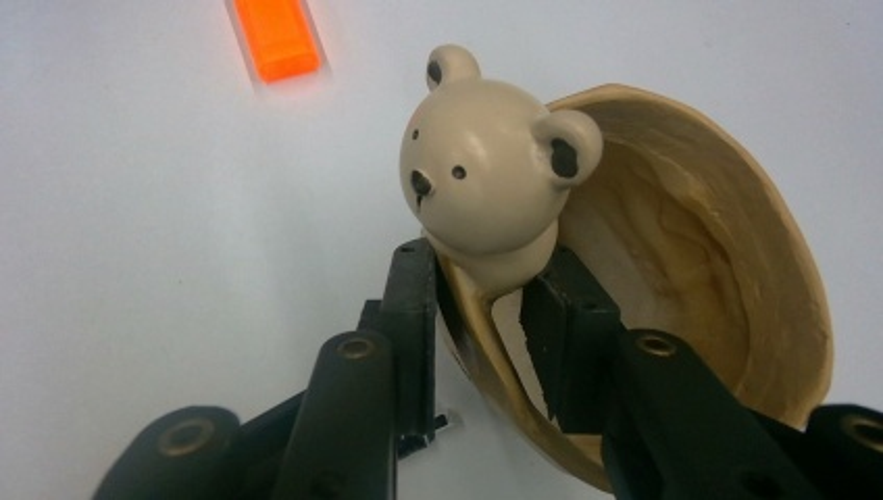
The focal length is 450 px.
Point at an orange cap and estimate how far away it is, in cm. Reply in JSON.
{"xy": [273, 23], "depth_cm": 16.8}
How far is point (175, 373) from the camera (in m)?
0.147
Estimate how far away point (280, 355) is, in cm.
15.1
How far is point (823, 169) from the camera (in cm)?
18.9
